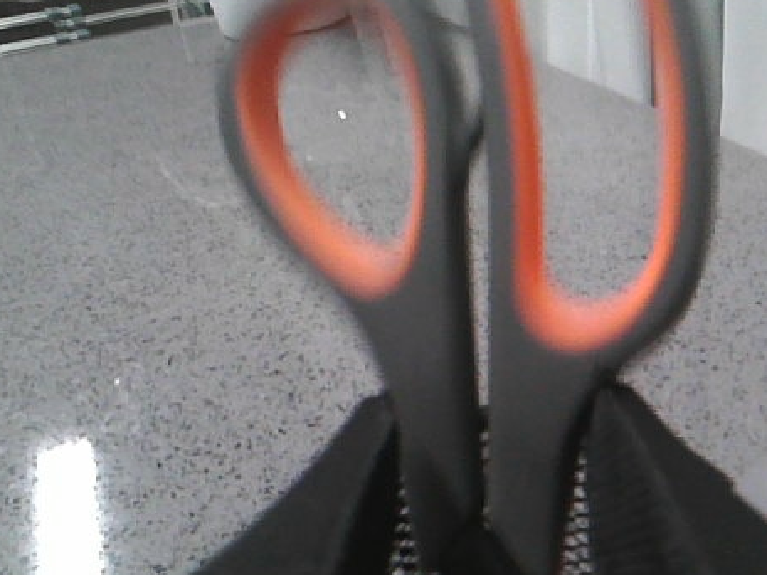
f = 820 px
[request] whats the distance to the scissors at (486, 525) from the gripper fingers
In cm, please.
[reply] The fingertips are 1.2 cm from the scissors at (486, 525).
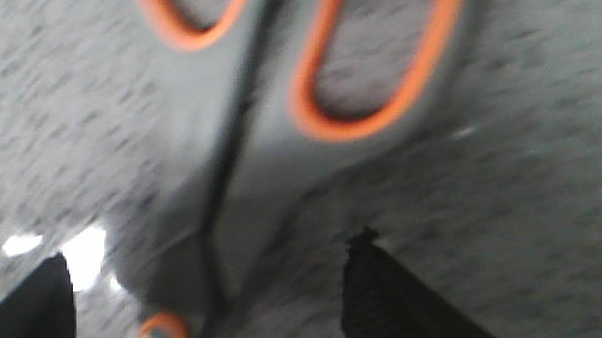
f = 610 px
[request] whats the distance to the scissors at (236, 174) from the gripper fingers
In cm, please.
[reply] The fingertips are 3.1 cm from the scissors at (236, 174).
